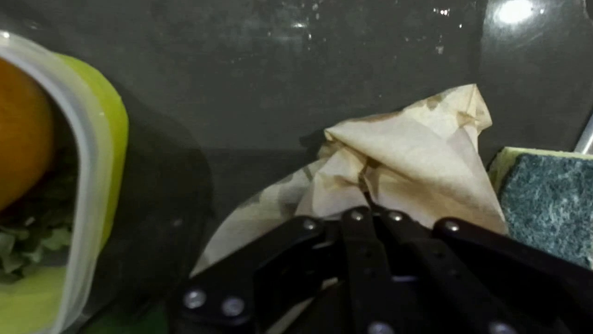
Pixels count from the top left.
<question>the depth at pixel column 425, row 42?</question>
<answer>7.1 inches.</answer>
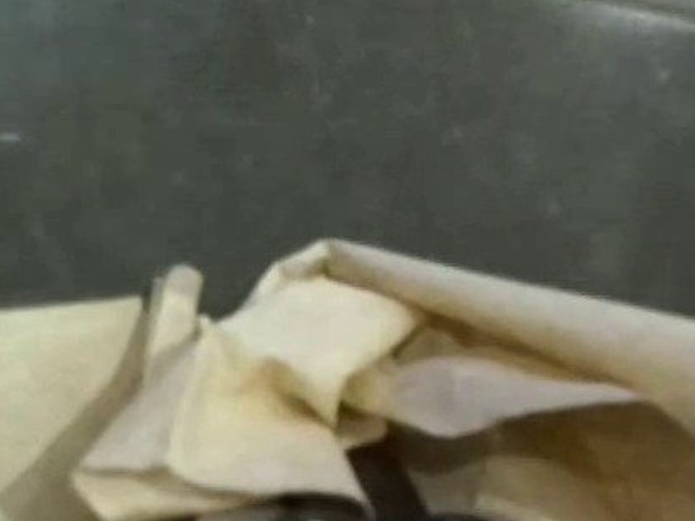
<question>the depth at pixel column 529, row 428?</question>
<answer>6.2 inches.</answer>
